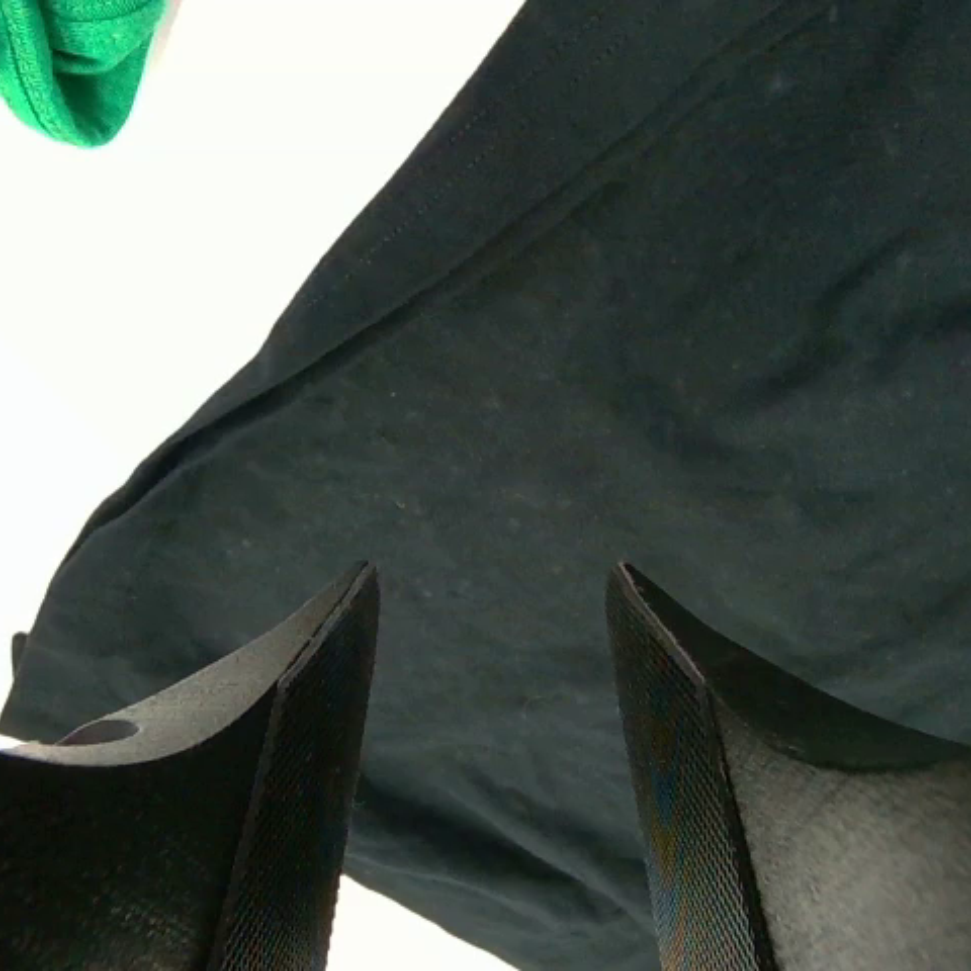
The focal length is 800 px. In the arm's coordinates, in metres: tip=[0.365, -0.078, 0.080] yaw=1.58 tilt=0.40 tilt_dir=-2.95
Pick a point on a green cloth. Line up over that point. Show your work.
Green cloth: pixel (63, 59)
Going straight down, the gripper lands at: (511, 434)
Offset right in the image ≈ -0.084 m
Offset up in the image ≈ 0.088 m
Image right, in the arm's axes = (cos(yaw), sin(yaw)) = (cos(1.58), sin(1.58)) = (-0.009, 1.000)
Image up, in the arm's axes = (-sin(yaw), cos(yaw)) = (-1.000, -0.009)
Move = offset right * image right + offset up * image up = -0.084 * (-0.009, 1.000) + 0.088 * (-1.000, -0.009) = (-0.087, -0.085) m
Target = tip + move = (0.365, -0.078) + (-0.087, -0.085) = (0.278, -0.163) m
Distance to move = sqrt((-0.087)^2 + (-0.085)^2) = 0.122 m
Already lined up (within 0.02 m)? 0.122 >= 0.02, so no
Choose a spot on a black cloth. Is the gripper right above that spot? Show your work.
Black cloth: pixel (751, 298)
Going straight down, the gripper lands at: (511, 434)
Offset right in the image ≈ 0.057 m
Offset up in the image ≈ 0.038 m
Image right, in the arm's axes = (cos(yaw), sin(yaw)) = (cos(1.58), sin(1.58)) = (-0.009, 1.000)
Image up, in the arm's axes = (-sin(yaw), cos(yaw)) = (-1.000, -0.009)
Move = offset right * image right + offset up * image up = 0.057 * (-0.009, 1.000) + 0.038 * (-1.000, -0.009) = (-0.039, 0.057) m
Target = tip + move = (0.365, -0.078) + (-0.039, 0.057) = (0.326, -0.021) m
Distance to move = sqrt((-0.039)^2 + 0.057^2) = 0.069 m
Lined up (within 0.02 m)? 0.069 >= 0.02, so no
